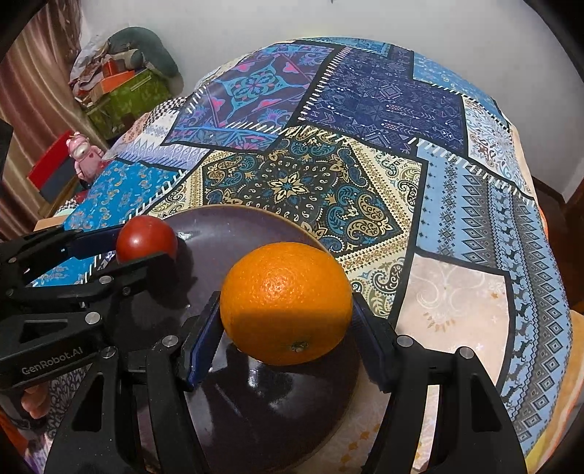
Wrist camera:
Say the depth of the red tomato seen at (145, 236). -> 12.3 cm
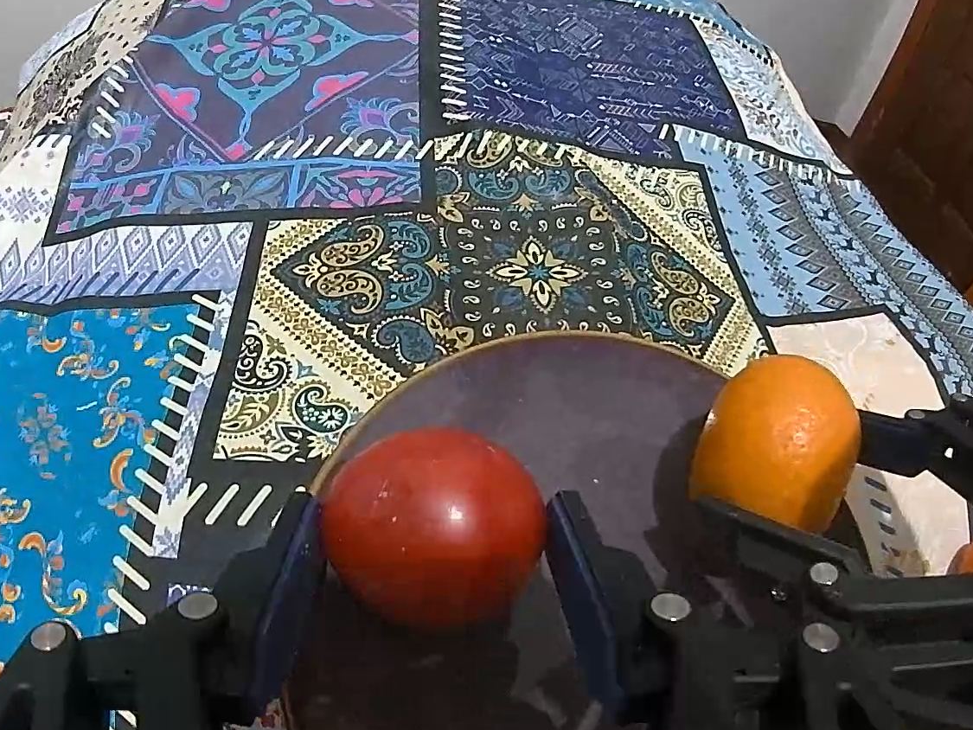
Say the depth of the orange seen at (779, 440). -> 11.8 cm
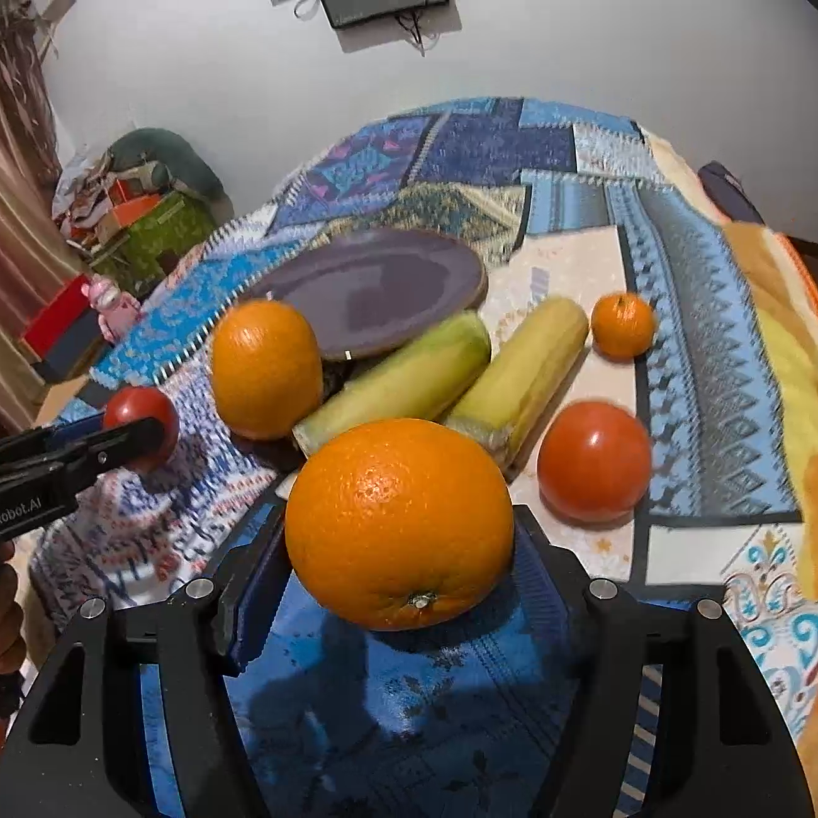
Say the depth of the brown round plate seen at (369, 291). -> 29.3 cm
